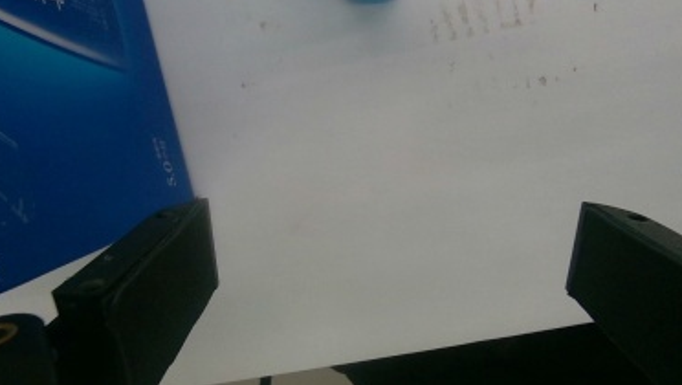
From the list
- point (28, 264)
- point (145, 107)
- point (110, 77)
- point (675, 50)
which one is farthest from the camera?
point (675, 50)

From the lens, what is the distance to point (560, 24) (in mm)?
286

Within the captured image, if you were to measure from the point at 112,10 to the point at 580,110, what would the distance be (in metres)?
0.323

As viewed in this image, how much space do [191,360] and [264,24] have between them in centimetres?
27.3

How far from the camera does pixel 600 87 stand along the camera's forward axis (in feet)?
0.950

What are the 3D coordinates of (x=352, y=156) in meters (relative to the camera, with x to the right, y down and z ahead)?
(0.009, -0.027, 0.300)

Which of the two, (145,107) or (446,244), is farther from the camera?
(446,244)

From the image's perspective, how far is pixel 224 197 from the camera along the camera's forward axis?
307mm

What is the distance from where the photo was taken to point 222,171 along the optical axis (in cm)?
30.4

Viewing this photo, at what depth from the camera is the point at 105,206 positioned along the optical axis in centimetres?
20.1

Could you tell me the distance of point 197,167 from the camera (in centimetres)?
30.5

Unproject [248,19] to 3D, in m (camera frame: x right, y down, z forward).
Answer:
(-0.067, -0.126, 0.288)

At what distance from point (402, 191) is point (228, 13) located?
18.3 centimetres

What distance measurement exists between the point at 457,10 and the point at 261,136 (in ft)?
0.559

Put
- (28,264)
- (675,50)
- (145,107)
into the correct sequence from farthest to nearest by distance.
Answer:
(675,50) > (145,107) > (28,264)

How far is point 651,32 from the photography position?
11.13 inches

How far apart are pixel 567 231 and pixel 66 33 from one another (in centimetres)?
34.4

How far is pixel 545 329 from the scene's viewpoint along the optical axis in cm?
31.5

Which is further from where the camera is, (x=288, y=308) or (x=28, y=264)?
(x=288, y=308)

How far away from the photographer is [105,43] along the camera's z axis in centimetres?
22.1

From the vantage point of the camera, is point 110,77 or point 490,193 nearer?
point 110,77

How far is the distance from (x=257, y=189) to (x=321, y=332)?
0.414ft

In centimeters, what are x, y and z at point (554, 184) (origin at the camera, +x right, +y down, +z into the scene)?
(16.4, -0.6, 30.0)
